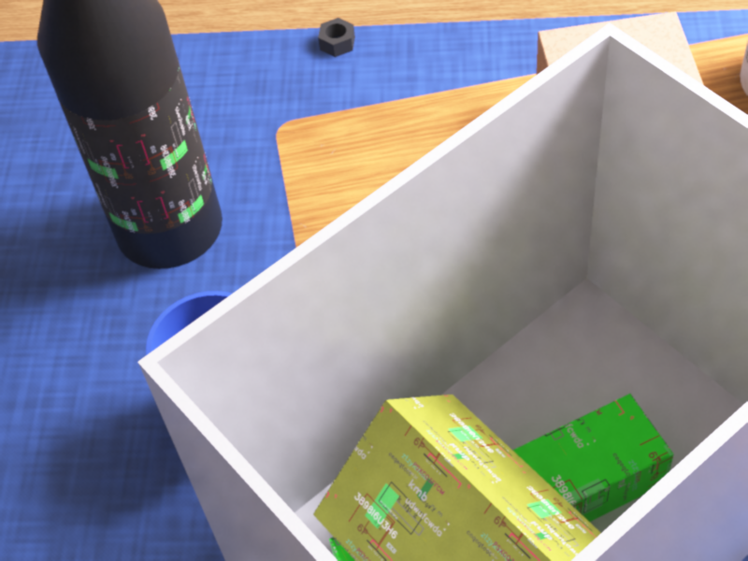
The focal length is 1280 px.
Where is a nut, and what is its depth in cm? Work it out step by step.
Location: (334, 31)
Edges: (318, 37), (354, 37)
Size in pixels = 354 - 318 = 36 px
Physical size ~ 2.8 cm
Distance = focal length * physical size / size in pixels = 1280 * 2.8 / 36 = 99.6 cm
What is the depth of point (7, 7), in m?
2.204
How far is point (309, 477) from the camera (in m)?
0.739
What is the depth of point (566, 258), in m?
0.794
